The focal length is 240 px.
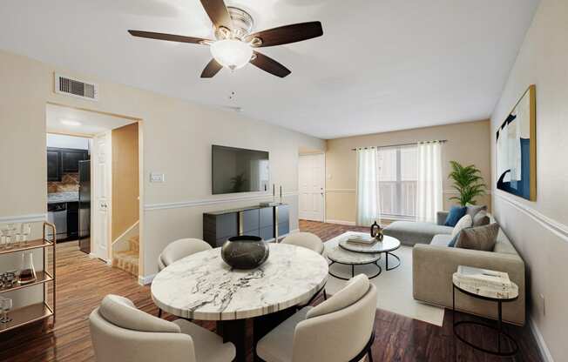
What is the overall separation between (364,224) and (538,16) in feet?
16.9

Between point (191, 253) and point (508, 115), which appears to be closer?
point (191, 253)

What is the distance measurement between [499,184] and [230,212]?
3.77 m

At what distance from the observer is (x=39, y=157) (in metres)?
2.32

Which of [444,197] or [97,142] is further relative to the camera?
[444,197]

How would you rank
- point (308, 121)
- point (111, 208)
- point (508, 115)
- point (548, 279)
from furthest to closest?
point (308, 121) → point (111, 208) → point (508, 115) → point (548, 279)

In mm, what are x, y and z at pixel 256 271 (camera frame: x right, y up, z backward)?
(-172, -564, -1527)

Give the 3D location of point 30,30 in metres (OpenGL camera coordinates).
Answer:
(-1.93, 1.14, -1.85)

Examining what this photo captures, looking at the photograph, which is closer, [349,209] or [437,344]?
[437,344]

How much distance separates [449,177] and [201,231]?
5.13 metres

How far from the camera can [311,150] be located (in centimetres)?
655

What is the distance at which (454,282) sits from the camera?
6.31 feet

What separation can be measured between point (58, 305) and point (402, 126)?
619cm

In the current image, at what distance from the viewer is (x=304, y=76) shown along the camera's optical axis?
8.81 ft

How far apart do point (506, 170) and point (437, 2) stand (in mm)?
2201

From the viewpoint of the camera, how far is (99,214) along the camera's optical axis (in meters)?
4.16

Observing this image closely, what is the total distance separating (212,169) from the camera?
3.83 metres

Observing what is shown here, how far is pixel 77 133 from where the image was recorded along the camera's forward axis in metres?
4.22

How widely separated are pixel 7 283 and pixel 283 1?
3.02 metres

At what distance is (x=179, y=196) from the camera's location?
3428mm

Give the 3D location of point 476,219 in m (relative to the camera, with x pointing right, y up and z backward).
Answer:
(2.37, -0.48, -3.01)

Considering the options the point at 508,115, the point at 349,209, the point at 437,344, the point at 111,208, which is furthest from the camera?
the point at 349,209

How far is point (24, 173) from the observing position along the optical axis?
224 centimetres
